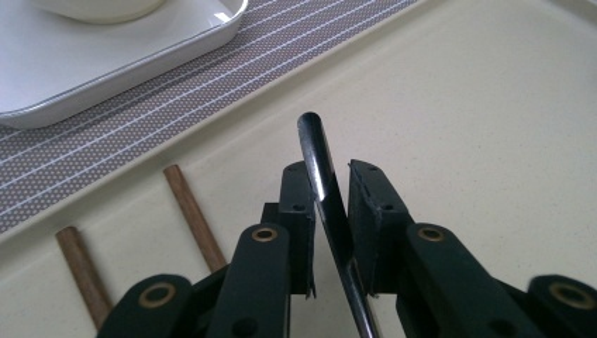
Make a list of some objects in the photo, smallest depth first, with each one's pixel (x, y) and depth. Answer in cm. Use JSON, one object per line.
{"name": "brown wooden stick", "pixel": [69, 240], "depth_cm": 11.3}
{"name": "brown wooden stick", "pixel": [214, 258], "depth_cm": 11.7}
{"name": "gray striped placemat", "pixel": [41, 168], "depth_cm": 13.5}
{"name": "white tray", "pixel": [54, 68], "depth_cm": 16.1}
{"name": "white tray", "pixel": [479, 113], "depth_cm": 16.5}

